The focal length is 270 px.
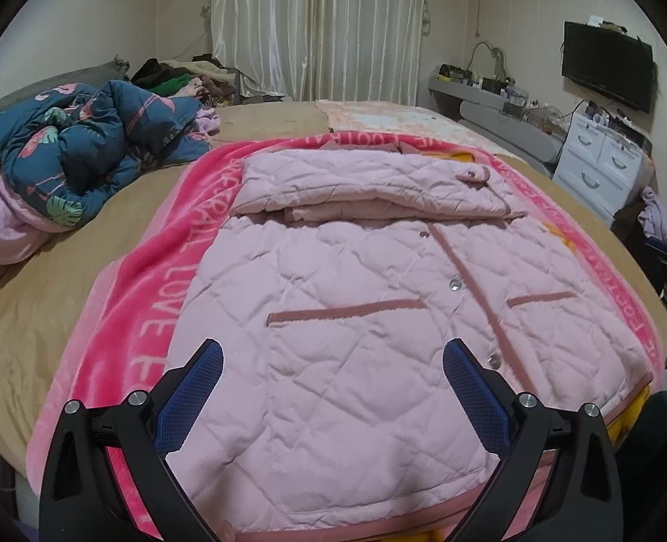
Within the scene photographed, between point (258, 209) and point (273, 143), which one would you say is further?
point (273, 143)

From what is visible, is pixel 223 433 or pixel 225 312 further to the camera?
pixel 225 312

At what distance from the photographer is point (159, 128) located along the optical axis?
0.566 m

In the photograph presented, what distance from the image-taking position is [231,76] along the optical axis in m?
1.698

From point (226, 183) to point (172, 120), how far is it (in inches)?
14.48

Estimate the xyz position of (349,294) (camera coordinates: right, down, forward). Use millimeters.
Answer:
(15, 22, 251)

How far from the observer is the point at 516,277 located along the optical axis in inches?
10.96

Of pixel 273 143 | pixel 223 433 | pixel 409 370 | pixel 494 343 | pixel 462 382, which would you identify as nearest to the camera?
pixel 462 382

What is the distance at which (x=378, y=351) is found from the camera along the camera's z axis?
199 millimetres

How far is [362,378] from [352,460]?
6.2 centimetres

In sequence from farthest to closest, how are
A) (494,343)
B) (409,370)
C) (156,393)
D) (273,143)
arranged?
(273,143) > (494,343) > (409,370) > (156,393)

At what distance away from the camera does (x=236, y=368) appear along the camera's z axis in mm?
186

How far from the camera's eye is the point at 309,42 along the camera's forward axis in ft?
6.093

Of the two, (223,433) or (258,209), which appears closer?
(223,433)

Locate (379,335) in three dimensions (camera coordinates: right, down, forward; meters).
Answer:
(0.037, 0.052, 0.210)

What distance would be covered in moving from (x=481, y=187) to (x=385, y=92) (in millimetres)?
2653

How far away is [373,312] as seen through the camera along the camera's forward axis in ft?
0.752

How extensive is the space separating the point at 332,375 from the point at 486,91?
276.7cm

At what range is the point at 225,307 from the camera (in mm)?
231

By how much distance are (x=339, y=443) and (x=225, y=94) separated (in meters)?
2.563

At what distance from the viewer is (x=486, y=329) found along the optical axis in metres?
0.221

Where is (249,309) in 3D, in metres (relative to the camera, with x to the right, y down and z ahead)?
(-0.075, 0.035, 0.230)

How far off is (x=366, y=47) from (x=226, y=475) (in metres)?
3.043
